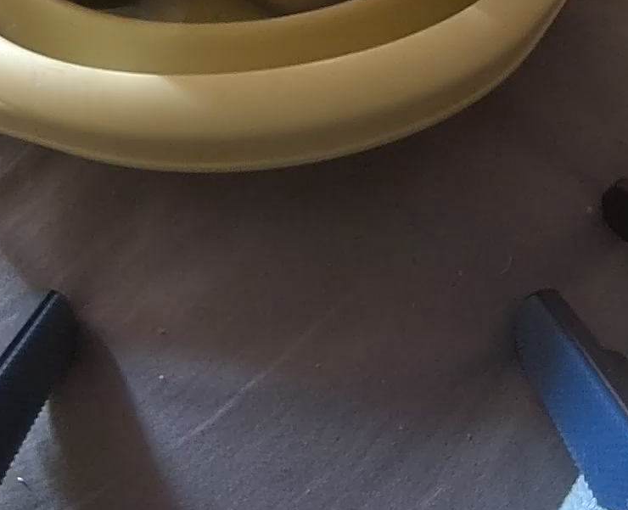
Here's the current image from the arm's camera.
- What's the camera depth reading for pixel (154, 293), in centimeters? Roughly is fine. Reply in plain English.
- The estimated depth of pixel (154, 293) from the camera is 11 centimeters.
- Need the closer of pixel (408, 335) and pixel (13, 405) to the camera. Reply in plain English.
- Out of pixel (408, 335) and pixel (13, 405), closest to the camera is pixel (13, 405).
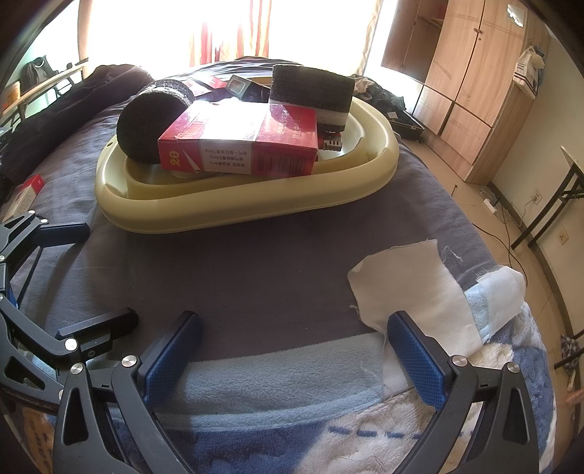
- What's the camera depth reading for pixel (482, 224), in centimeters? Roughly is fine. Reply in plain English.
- The estimated depth of pixel (482, 224) from the camera is 93 centimeters.
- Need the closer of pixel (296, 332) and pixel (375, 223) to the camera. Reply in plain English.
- Out of pixel (296, 332) and pixel (375, 223), closest to the camera is pixel (296, 332).
